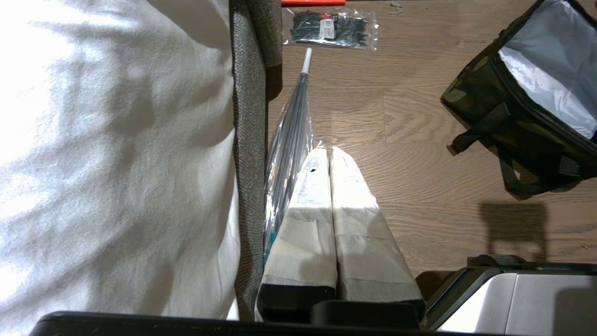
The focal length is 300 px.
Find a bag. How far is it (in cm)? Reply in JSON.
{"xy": [521, 94], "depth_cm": 50.7}
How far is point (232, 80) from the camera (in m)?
0.32
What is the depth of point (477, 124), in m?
0.60
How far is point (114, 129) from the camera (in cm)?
14.9
